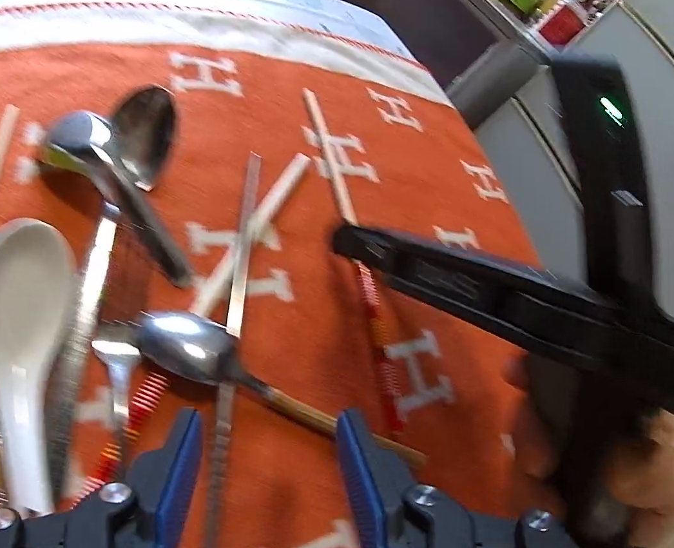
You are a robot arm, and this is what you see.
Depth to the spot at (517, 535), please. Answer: Approximately 6.7 cm.
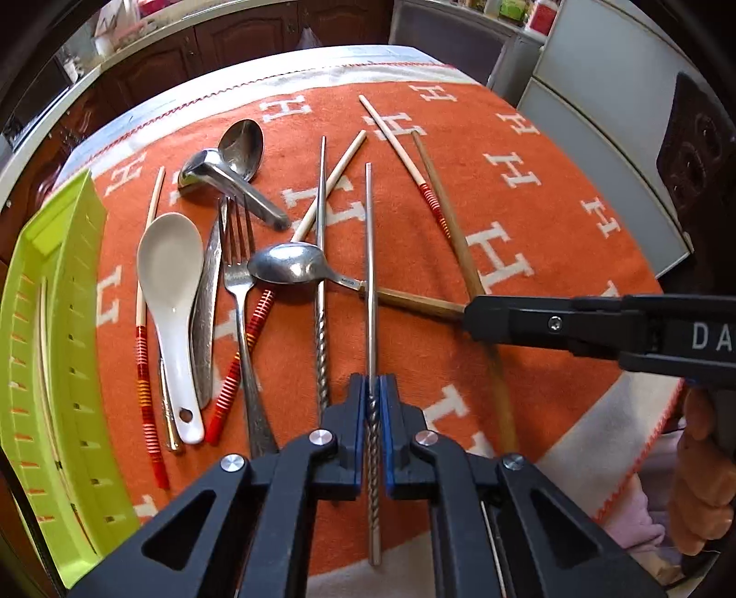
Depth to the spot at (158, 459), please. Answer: Approximately 10.1 cm.
